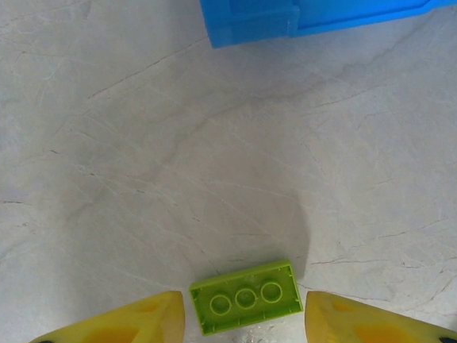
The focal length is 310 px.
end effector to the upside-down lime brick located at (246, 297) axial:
0.07 m.
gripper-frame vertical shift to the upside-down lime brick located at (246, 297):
Down: 0.07 m.
